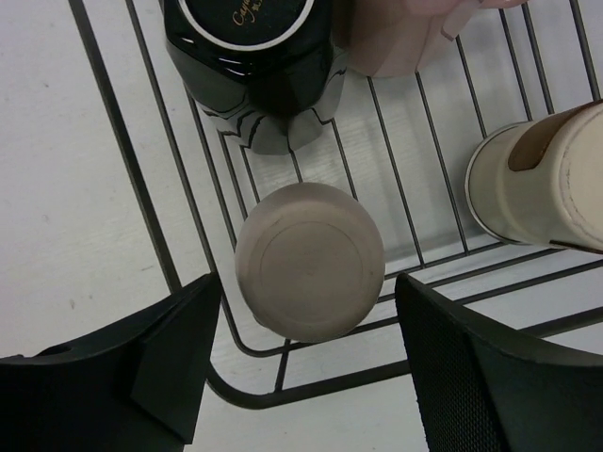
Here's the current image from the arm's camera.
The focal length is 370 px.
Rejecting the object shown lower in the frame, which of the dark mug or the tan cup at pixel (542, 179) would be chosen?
The dark mug
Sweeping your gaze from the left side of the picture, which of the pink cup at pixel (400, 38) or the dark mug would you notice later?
The pink cup
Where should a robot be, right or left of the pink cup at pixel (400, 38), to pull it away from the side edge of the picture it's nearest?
Left
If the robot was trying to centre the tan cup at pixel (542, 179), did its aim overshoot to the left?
Yes
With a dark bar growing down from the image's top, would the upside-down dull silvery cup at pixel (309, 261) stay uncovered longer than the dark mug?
Yes
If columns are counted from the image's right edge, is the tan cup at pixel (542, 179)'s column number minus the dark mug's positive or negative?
Negative
